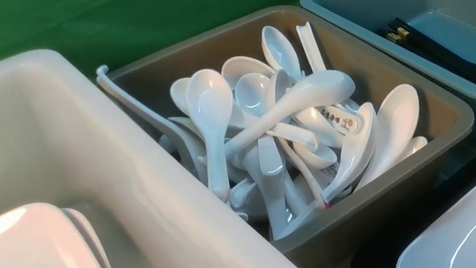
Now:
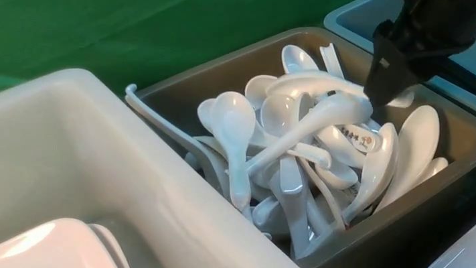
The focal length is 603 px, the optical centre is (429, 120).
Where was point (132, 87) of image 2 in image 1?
[104, 68]
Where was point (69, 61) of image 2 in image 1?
[36, 41]
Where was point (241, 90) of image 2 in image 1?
[216, 69]
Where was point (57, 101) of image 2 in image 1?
[25, 84]
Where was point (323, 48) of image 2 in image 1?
[299, 27]
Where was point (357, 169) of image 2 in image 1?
[336, 148]
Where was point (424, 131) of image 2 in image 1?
[403, 110]
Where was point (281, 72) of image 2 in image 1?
[257, 53]
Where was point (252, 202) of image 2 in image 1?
[230, 185]
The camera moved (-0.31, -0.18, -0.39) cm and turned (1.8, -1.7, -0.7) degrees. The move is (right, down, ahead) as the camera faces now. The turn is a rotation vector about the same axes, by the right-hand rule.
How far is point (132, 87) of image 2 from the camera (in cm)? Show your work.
In image 1: (104, 68)
Lens distortion: small
With the camera's turn undone = (104, 68) rotated by (-1.8, 1.7, 0.7) degrees = (128, 84)
Parallax in x = 128 - 132 = -4 px, too small to triangulate
Depth: about 57.6 cm
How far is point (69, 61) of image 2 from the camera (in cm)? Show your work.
In image 1: (36, 41)
Lens distortion: small
With the camera's turn undone = (36, 41) rotated by (-1.8, 1.7, 0.7) degrees = (63, 57)
Parallax in x = 63 - 69 = -6 px, too small to triangulate
Depth: about 54.3 cm
